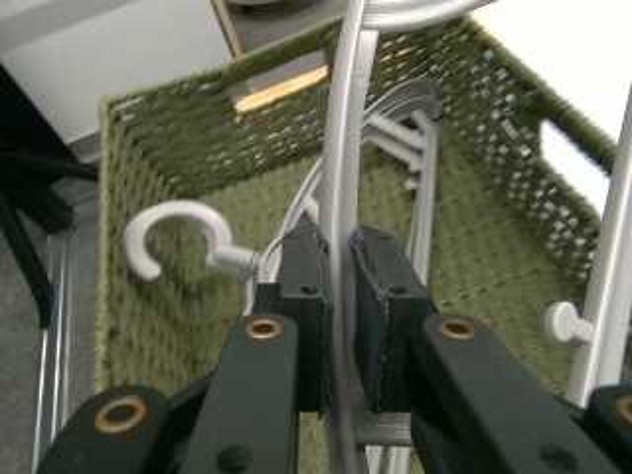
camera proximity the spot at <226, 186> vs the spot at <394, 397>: spot at <394, 397>
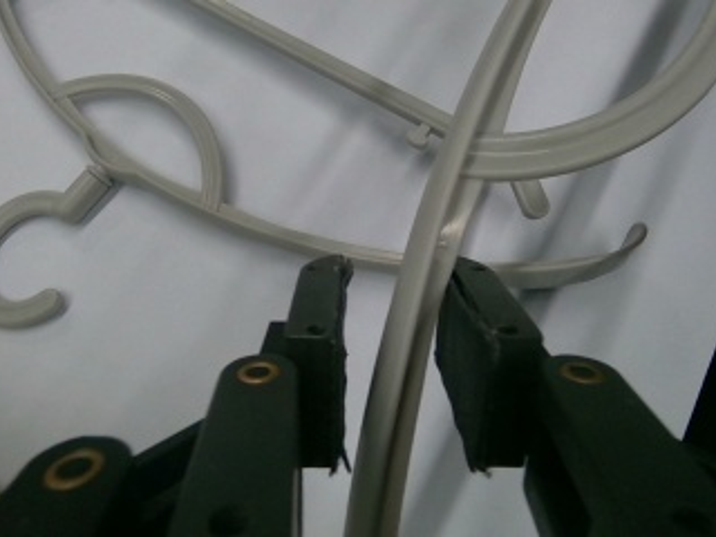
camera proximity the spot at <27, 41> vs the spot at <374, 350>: spot at <374, 350>
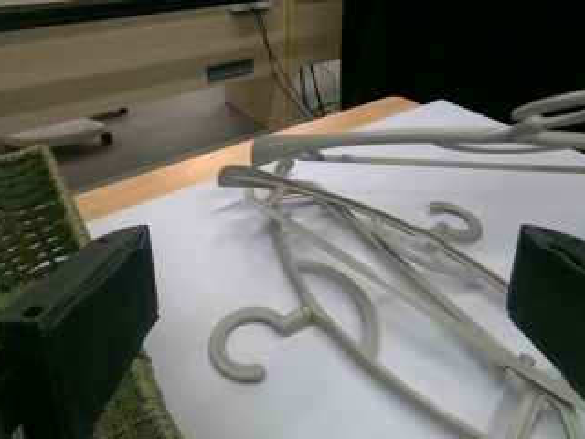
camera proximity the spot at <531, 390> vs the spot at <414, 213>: spot at <531, 390>
